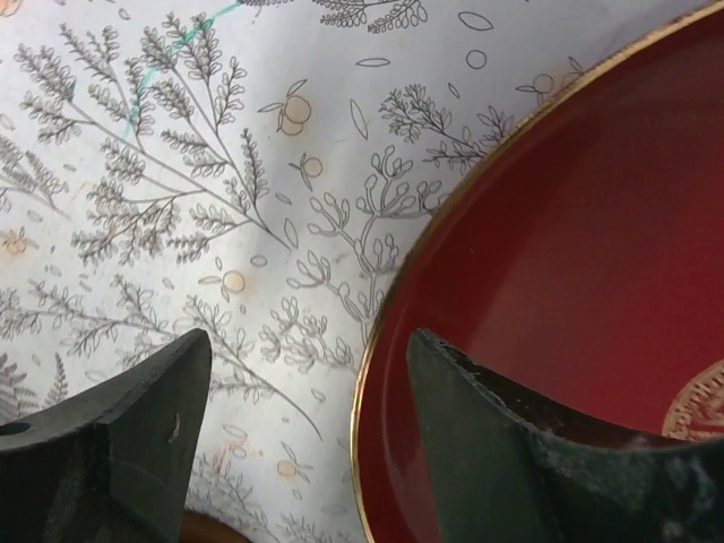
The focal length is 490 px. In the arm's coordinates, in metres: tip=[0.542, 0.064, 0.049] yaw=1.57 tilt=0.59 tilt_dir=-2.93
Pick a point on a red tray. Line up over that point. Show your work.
Red tray: at (594, 272)
Where the gripper would land: (325, 292)
Offset right in the picture ≈ 0.094 m
Offset up in the picture ≈ 0.013 m
Picture right, in the arm's axes = (cos(yaw), sin(yaw)) = (cos(1.57), sin(1.57)) = (0.001, 1.000)
Picture up, in the arm's axes = (-sin(yaw), cos(yaw)) = (-1.000, 0.001)
Move = offset right * picture right + offset up * picture up = 0.094 * (0.001, 1.000) + 0.013 * (-1.000, 0.001) = (-0.013, 0.094) m
Target = tip + move = (0.542, 0.064) + (-0.013, 0.094) = (0.529, 0.158) m
Distance to move = sqrt((-0.013)^2 + 0.094^2) = 0.095 m
Already lined up (within 0.02 m)? 0.095 >= 0.02, so no
